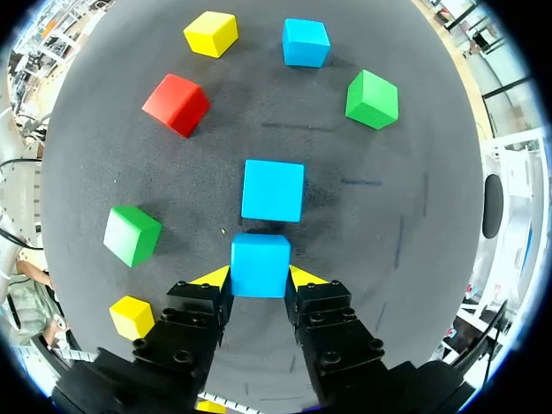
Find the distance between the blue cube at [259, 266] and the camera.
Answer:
Around 8.8 centimeters.
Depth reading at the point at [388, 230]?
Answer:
Around 12.9 centimeters.
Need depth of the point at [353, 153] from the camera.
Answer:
Around 12.4 centimeters.
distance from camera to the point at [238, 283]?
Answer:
Around 8.7 centimeters.
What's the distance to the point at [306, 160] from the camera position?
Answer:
Around 12.2 centimeters.
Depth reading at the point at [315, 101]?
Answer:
Around 12.0 centimeters.
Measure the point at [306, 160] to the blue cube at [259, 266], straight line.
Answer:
Around 7.5 centimeters.
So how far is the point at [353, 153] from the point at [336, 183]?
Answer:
Around 2.7 centimeters.
